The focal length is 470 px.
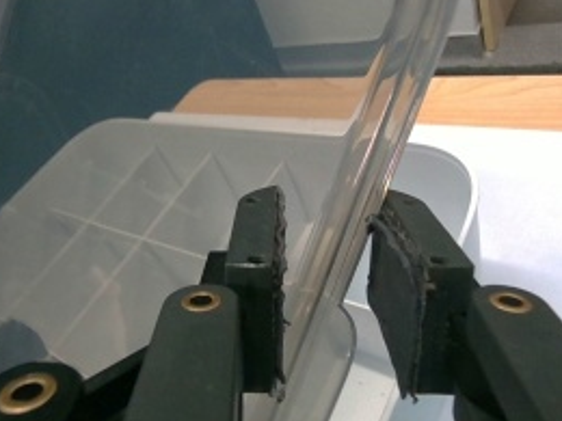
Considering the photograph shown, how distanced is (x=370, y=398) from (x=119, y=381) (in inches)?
7.35

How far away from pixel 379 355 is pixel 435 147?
0.354 ft

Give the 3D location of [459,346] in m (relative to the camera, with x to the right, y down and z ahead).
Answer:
(0.028, 0.021, 0.074)

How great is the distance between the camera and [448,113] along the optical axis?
36.3 centimetres

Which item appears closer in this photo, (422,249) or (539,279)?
(422,249)

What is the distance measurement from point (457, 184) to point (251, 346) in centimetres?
15.9

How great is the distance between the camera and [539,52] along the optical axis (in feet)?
4.106

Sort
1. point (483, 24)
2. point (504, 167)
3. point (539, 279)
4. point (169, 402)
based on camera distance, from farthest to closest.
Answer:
point (483, 24) > point (504, 167) > point (539, 279) > point (169, 402)

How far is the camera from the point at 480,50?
1353mm

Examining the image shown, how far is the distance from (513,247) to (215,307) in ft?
0.741

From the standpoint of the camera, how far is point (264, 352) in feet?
0.257

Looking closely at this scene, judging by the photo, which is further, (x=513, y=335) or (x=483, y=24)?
(x=483, y=24)

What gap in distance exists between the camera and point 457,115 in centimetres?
35.8

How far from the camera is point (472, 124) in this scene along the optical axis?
0.345m

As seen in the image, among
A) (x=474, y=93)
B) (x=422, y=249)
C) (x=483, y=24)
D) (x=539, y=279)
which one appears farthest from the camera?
(x=483, y=24)

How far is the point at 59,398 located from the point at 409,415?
13.4 cm

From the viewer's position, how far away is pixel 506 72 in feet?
4.167

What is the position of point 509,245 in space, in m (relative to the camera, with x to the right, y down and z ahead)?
(0.123, 0.019, 0.252)

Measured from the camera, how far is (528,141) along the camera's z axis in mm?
294

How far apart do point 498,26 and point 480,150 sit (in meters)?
1.253

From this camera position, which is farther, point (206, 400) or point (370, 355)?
point (370, 355)

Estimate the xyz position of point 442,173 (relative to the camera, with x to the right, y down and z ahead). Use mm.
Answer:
(75, -17, 217)

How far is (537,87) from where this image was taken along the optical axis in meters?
0.347
